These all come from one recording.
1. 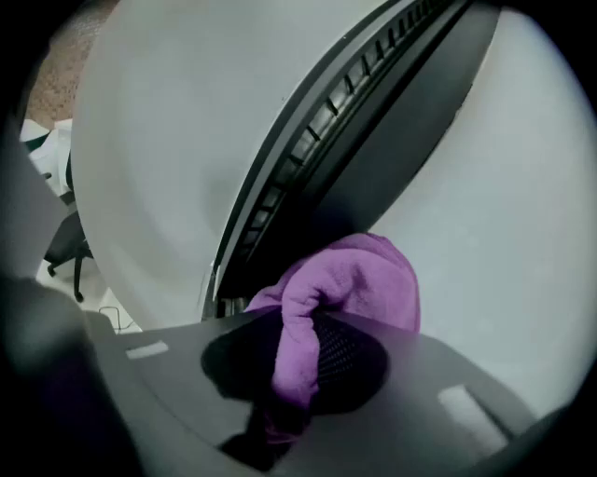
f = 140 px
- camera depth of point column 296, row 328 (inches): 3.5
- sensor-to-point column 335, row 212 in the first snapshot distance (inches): 4.2
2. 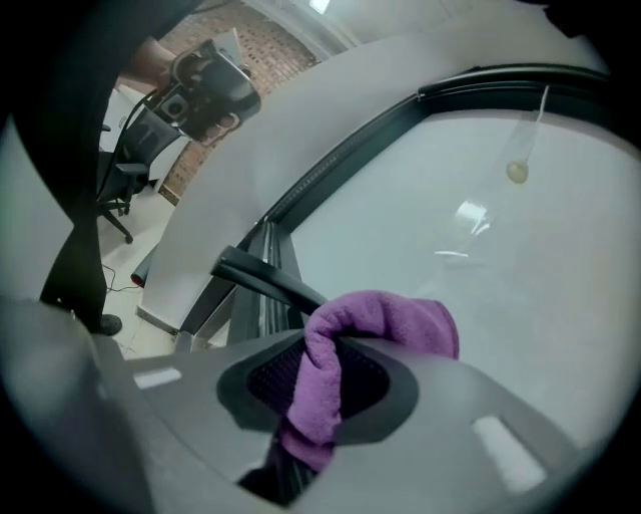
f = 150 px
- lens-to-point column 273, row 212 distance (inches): 18.0
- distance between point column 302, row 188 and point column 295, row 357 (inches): 17.4
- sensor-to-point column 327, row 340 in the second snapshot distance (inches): 3.7
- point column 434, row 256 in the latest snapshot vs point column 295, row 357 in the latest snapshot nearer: point column 295, row 357 in the latest snapshot
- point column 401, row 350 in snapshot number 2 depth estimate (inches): 2.7
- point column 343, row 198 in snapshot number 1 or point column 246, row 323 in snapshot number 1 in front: point column 246, row 323 in snapshot number 1
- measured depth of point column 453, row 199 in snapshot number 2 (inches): 6.9
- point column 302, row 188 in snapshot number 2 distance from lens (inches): 17.2
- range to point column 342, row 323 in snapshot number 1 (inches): 2.6
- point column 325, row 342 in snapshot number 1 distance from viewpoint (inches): 3.2
